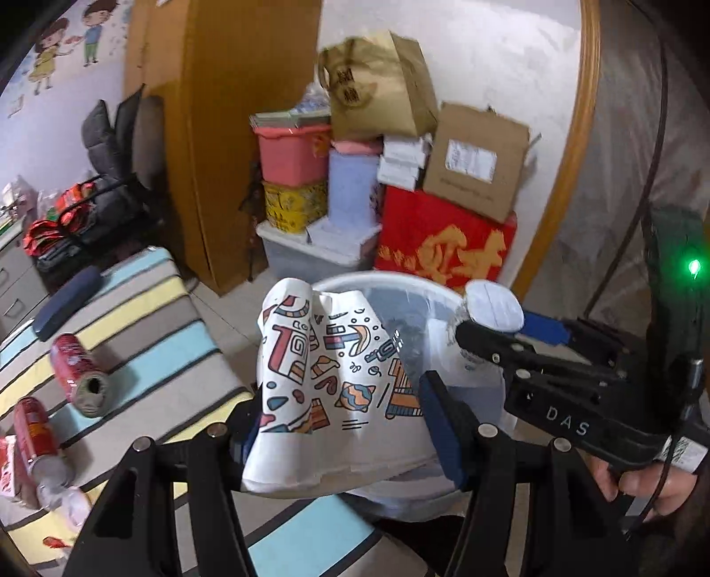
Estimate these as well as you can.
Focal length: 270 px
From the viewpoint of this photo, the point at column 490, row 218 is 59.9cm away.
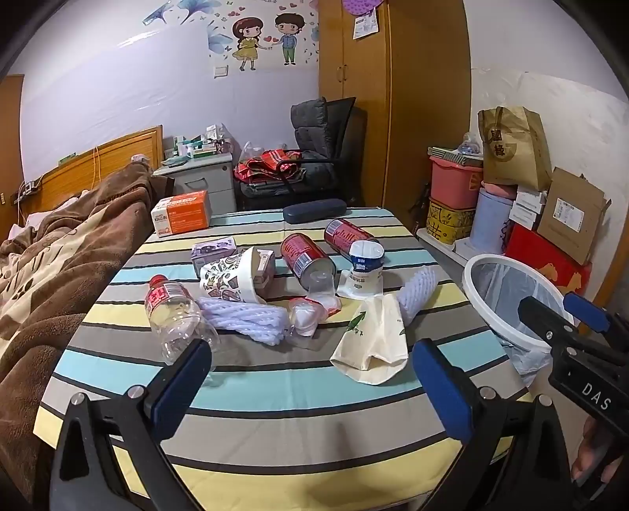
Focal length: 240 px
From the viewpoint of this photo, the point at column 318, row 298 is 30.1cm away.
